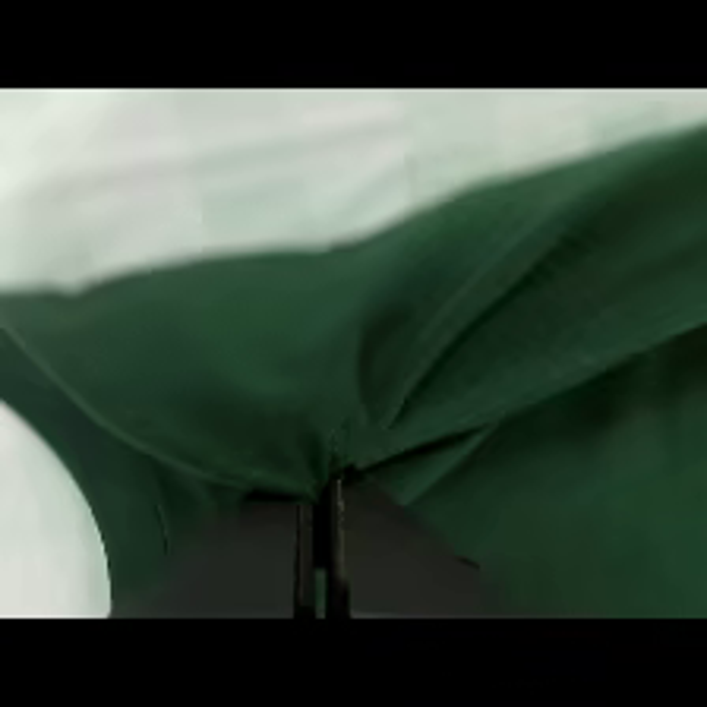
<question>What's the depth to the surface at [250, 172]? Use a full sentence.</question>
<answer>The surface at [250, 172] has a depth from the camera of 25.7 centimeters.</answer>
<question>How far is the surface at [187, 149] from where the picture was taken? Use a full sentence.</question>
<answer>The range from the camera to the surface at [187, 149] is 24.9 centimeters.</answer>
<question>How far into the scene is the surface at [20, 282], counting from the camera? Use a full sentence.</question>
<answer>Seen from the camera, the surface at [20, 282] lies at a depth of 24.1 centimeters.</answer>
